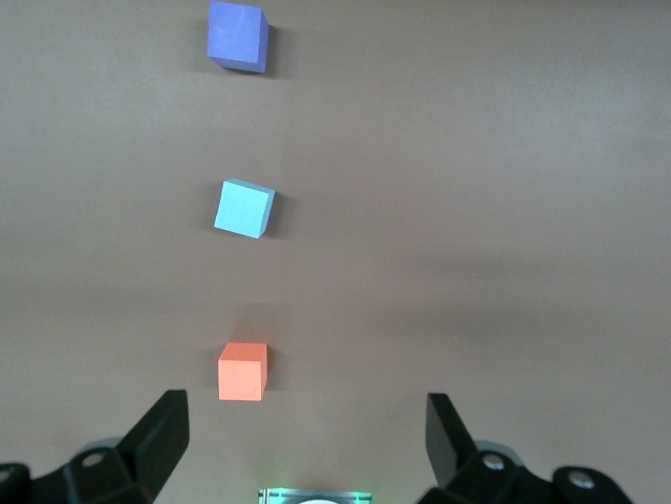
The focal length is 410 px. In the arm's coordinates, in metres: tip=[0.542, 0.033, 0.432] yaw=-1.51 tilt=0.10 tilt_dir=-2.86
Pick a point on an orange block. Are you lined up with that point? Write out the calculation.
Orange block: pixel (243, 361)
Spot straight below the gripper: (321, 231)
Gap right in the image ≈ -0.114 m
Gap up in the image ≈ -0.176 m
Image right, in the arm's axes = (cos(yaw), sin(yaw)) = (cos(-1.51), sin(-1.51)) = (0.061, -0.998)
Image up, in the arm's axes = (-sin(yaw), cos(yaw)) = (0.998, 0.061)
Move = gap right × image right + gap up × image up = -0.114 × (0.061, -0.998) + (-0.176) × (0.998, 0.061) = (-0.183, 0.103) m
Target = tip + move = (0.542, 0.033) + (-0.183, 0.103) = (0.359, 0.136) m
Length of the move = √((-0.183)² + 0.103²) = 0.210 m
Lined up (within 0.02 m)? 0.210 ≥ 0.02, so no
